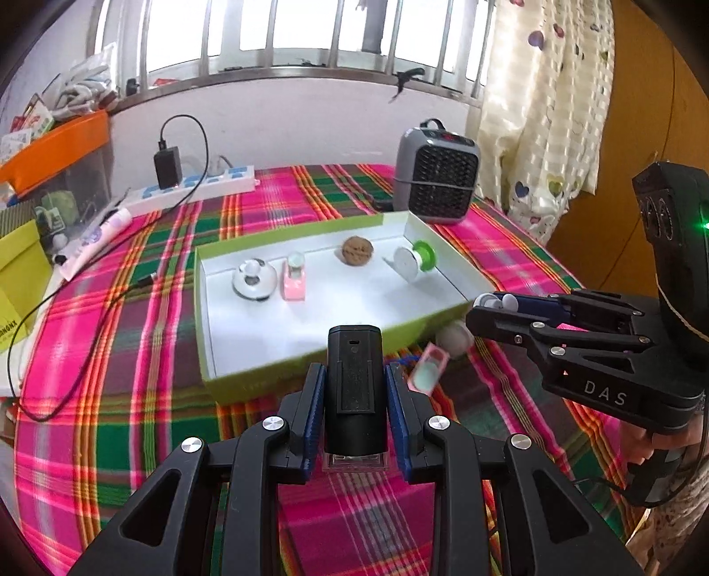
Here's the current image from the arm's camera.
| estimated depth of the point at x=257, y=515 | 4 cm |
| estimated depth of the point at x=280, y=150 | 52 cm |
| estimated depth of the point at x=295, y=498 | 12 cm |
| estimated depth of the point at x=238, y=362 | 18 cm |
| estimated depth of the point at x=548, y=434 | 16 cm |
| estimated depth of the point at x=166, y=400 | 15 cm |
